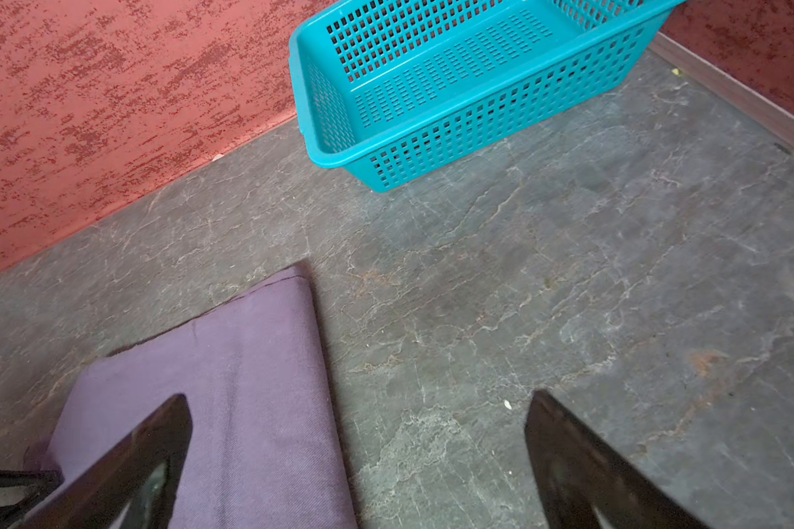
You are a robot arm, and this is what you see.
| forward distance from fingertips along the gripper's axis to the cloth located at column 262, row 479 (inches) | 4.3 |
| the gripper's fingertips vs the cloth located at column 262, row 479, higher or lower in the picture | higher |
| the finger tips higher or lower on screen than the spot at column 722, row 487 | higher |
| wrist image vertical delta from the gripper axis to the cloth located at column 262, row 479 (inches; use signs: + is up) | -9.1 |
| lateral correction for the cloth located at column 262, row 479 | left |
